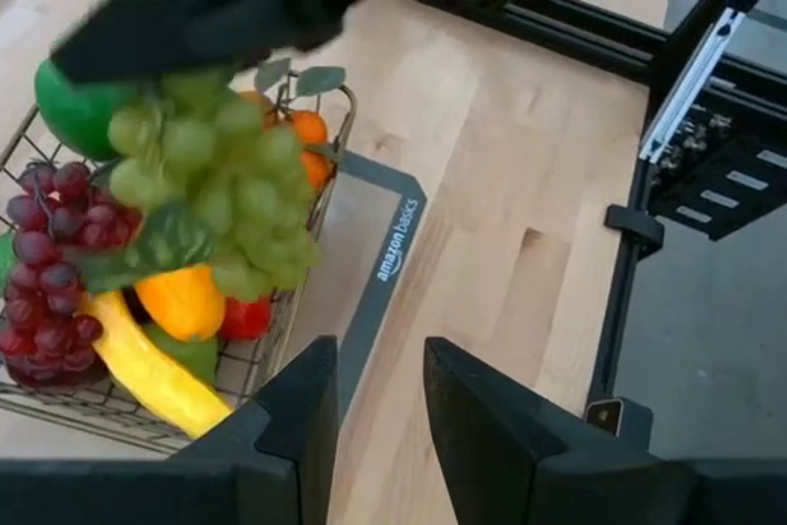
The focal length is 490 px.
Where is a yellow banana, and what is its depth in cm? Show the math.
Position in the image: (176, 396)
Endpoints: (126, 387), (162, 353)
Span in pixels = √((162 - 126)² + (387 - 353)²) = 50 px
True span ≈ 2.9 cm
Depth = focal length · true span / span in pixels = 490 · 2.9 / 50 = 28.4 cm
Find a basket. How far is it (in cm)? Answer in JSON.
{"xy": [99, 410], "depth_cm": 38.0}
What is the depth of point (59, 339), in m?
0.275
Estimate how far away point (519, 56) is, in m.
0.576
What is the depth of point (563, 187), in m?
0.506
